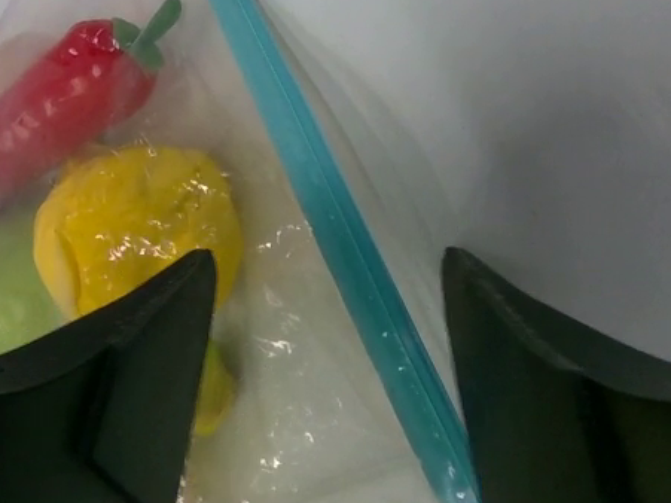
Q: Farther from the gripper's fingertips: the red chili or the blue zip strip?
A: the red chili
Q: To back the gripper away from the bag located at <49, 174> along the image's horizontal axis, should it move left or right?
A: right
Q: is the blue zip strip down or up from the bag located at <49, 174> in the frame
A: down
